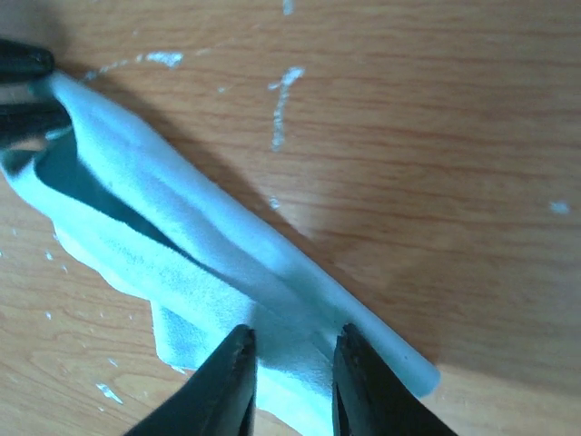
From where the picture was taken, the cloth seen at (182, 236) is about 3.6 inches away.
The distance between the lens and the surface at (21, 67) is 3.6 inches.
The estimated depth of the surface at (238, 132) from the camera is 3.6 inches.
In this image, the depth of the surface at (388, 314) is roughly 3.7 inches.
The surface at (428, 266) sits 3.4 inches from the camera.
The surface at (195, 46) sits 3.5 inches from the camera.
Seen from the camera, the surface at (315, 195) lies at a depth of 3.6 inches.
